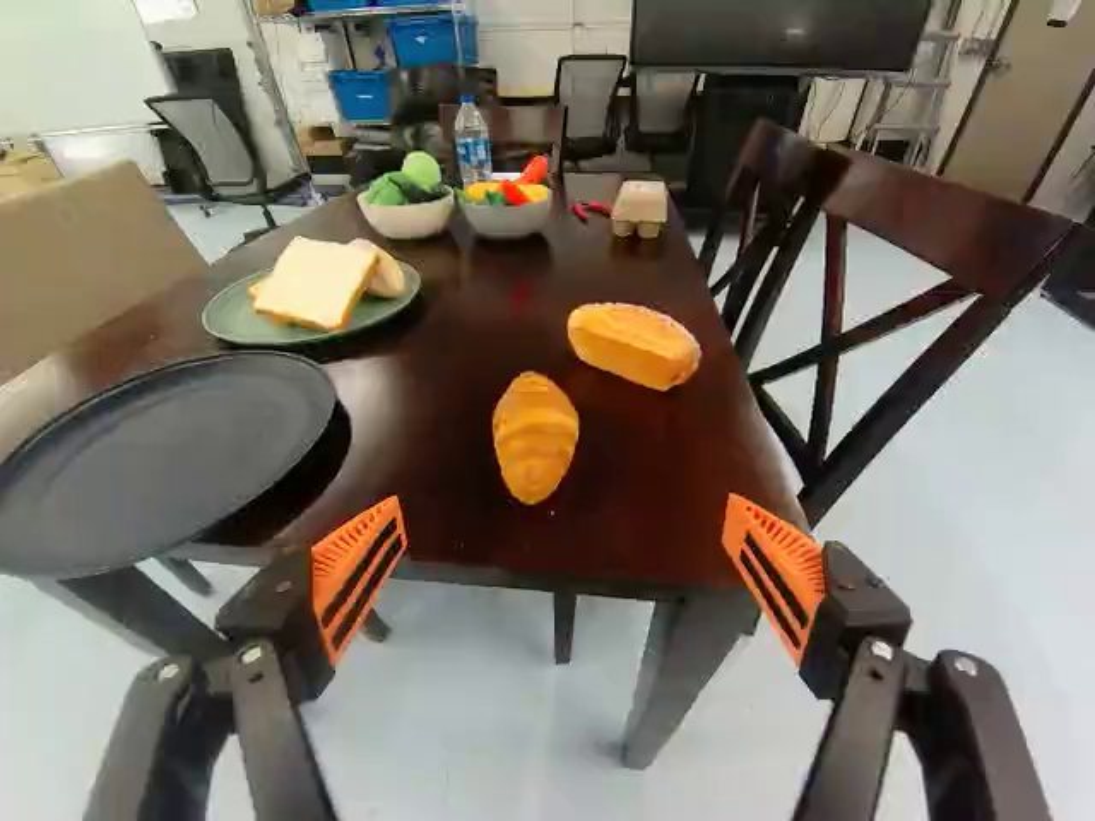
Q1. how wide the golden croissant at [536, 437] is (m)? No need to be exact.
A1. 0.06

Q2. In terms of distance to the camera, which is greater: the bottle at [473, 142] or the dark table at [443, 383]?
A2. bottle

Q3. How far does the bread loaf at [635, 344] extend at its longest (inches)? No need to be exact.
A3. 5

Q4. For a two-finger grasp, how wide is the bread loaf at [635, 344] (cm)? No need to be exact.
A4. 7

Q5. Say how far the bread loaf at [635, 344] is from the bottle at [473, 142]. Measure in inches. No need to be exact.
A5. 23

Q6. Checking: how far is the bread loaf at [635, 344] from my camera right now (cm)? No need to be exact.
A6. 37

